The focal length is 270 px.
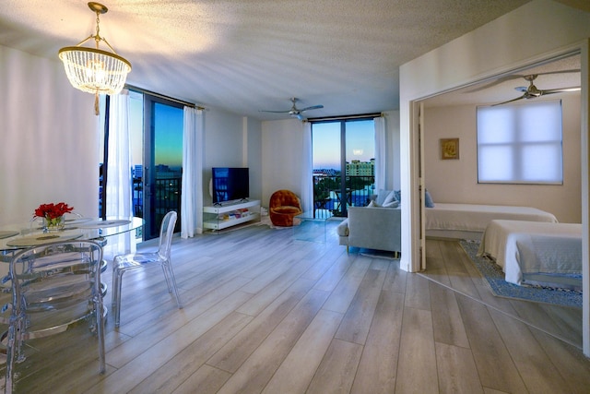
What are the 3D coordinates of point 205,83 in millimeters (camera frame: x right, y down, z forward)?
(-1379, -1740, 4133)

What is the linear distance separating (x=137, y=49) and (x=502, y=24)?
3.53m

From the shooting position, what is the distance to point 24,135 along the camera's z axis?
10.00 feet

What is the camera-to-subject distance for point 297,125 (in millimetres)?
7004

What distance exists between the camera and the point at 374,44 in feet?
9.47

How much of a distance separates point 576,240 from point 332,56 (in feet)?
10.6

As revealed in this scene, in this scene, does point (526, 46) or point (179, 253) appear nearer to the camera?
point (526, 46)

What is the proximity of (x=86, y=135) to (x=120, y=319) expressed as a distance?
2.67 metres

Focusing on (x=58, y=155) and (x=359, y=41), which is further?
(x=58, y=155)

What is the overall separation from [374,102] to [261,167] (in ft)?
11.1

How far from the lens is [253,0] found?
6.93 feet

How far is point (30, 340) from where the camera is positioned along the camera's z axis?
1.95 m

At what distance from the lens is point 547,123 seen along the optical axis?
5203mm

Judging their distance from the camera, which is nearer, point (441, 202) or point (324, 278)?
point (324, 278)

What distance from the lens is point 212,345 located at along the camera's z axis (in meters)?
1.88

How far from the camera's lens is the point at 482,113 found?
564cm

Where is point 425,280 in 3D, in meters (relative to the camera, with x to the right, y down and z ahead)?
(1.47, 0.95, 3.04)

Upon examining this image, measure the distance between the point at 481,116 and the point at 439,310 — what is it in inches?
196

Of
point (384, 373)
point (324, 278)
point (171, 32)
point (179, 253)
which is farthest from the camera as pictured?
point (179, 253)

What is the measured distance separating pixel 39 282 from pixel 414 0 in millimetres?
3397

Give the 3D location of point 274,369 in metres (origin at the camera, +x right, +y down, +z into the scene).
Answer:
(-0.13, 1.05, 1.64)

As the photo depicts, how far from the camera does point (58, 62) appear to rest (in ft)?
10.9

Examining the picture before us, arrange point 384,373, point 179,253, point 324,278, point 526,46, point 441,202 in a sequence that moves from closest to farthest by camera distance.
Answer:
1. point 384,373
2. point 526,46
3. point 324,278
4. point 179,253
5. point 441,202
